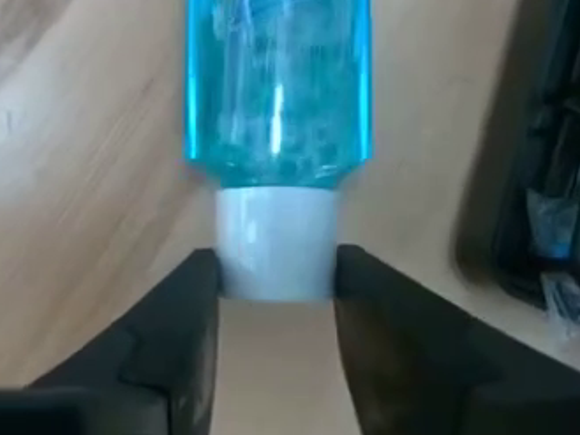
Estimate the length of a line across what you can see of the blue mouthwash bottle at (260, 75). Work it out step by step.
True span ≈ 3.2 cm
Edge pixels: (185, 75), (369, 75)
Span in pixels = 369 - 185 = 184 px
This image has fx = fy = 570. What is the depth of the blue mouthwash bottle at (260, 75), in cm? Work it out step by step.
Distance = focal length × true span / span in pixels = 570 × 3.2 / 184 = 9.9 cm
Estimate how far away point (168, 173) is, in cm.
10.9
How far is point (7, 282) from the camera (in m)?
0.103
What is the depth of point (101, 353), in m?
0.065
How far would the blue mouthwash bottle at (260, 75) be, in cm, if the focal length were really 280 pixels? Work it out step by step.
Distance = focal length × true span / span in pixels = 280 × 3.2 / 184 = 4.9 cm
